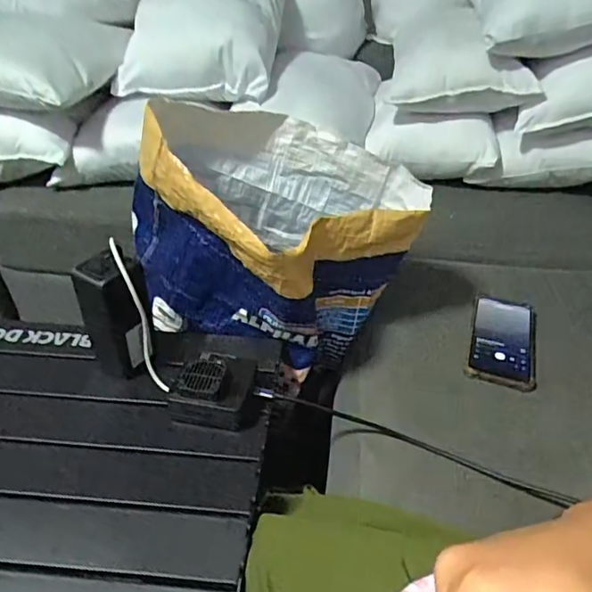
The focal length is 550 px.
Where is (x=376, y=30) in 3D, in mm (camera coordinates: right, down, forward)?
(199, -653, 1344)

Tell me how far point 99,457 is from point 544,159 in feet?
3.065

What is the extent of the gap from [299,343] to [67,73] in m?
0.662

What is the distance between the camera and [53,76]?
919mm

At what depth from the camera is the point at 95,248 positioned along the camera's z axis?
41.38 inches

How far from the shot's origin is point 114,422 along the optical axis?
21.43 inches

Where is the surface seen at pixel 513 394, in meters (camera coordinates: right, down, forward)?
(0.262, 0.119, 0.659)

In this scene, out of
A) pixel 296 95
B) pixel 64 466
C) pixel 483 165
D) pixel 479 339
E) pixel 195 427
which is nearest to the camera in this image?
pixel 64 466

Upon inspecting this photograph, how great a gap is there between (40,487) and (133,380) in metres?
0.143

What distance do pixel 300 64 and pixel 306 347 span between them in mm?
715

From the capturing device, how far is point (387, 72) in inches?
52.73

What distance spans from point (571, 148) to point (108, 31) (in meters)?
0.929

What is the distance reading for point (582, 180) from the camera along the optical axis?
106.2cm

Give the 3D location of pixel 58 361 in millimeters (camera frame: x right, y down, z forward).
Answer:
(-270, 74, 621)

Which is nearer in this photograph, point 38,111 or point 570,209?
point 38,111

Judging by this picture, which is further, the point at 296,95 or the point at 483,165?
the point at 296,95

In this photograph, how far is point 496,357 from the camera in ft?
2.242

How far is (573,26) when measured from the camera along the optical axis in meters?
0.894

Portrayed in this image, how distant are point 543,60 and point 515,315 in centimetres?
51.0

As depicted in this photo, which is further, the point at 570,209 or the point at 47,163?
the point at 570,209

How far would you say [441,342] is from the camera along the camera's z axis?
0.707 metres

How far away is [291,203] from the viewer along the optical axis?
0.760 meters

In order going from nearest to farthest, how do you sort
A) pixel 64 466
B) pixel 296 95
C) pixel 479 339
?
1. pixel 64 466
2. pixel 479 339
3. pixel 296 95
